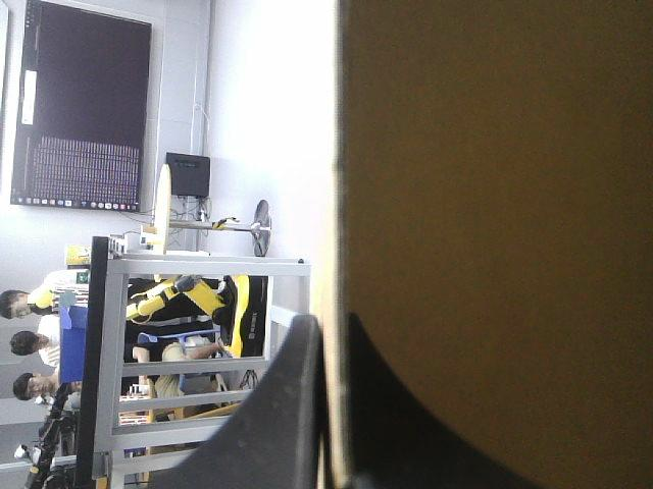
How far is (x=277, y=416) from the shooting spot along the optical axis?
0.076m

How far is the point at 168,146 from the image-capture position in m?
5.175

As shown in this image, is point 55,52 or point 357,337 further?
point 55,52

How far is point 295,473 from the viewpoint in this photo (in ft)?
0.200

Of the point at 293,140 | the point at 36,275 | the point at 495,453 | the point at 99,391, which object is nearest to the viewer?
the point at 495,453

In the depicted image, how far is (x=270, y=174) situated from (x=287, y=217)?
0.474m

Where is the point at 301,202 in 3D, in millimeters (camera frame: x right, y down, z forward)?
(-128, -106, 3076)

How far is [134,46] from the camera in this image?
507.2 cm

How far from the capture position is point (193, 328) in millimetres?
4552

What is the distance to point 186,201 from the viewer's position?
5.149 metres

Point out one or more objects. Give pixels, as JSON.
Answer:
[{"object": "board", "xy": [490, 204]}]

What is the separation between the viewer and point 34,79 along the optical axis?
471.9cm

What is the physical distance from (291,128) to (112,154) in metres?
2.466

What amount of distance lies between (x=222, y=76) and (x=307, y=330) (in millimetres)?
5180

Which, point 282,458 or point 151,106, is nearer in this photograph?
point 282,458

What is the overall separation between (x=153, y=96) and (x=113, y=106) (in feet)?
1.300

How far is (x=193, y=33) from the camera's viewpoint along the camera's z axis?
531.3 centimetres

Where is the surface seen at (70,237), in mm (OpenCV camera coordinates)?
(-2371, 174, 4800)
